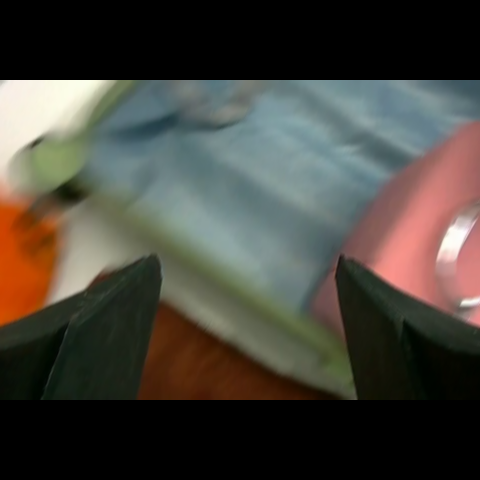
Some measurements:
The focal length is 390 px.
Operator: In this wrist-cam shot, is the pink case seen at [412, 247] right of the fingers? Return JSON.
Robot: {"estimate": true}
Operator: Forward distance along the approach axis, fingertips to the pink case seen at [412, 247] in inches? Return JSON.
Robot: {"estimate_in": 2.8}
